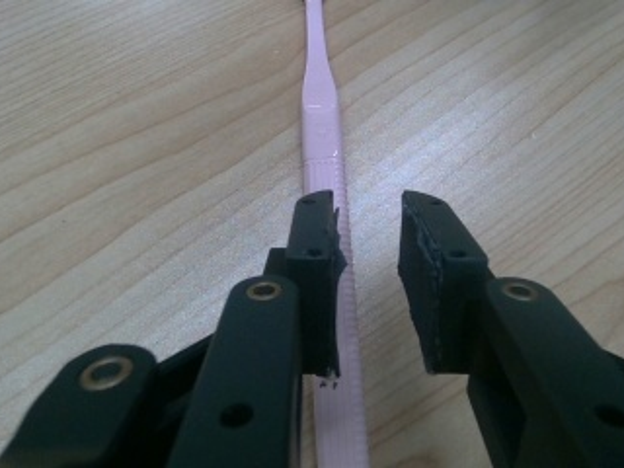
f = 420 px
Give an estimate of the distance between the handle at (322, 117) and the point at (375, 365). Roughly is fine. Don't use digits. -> Eight centimetres.
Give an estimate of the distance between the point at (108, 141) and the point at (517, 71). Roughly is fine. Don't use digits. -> Fourteen centimetres.
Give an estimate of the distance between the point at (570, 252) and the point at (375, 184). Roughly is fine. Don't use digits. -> Six centimetres.
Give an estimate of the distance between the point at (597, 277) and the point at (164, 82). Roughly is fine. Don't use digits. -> Fifteen centimetres.
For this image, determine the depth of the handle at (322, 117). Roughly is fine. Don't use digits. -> Fourteen centimetres.
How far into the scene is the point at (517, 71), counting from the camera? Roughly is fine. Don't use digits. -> Fifteen centimetres.
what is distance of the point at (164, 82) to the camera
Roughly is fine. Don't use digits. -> Fifteen centimetres.
